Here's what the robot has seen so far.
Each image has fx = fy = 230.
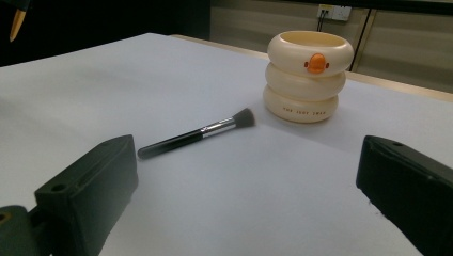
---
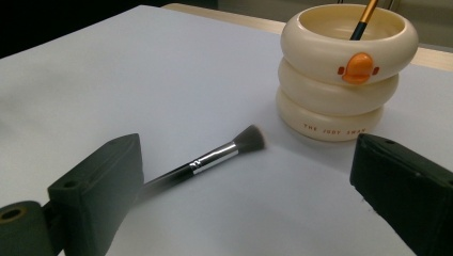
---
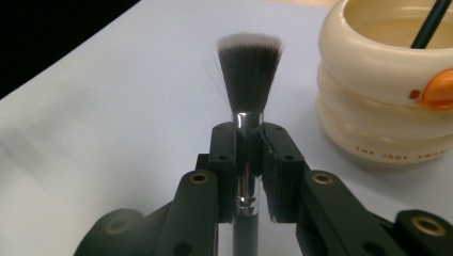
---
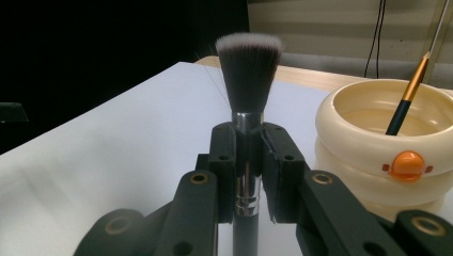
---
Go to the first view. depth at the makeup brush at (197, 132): 273mm
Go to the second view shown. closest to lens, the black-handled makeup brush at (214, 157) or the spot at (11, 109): the black-handled makeup brush at (214, 157)
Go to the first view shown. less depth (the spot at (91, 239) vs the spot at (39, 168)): the spot at (91, 239)
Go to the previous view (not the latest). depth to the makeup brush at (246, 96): 79mm
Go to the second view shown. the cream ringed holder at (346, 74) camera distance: 163mm
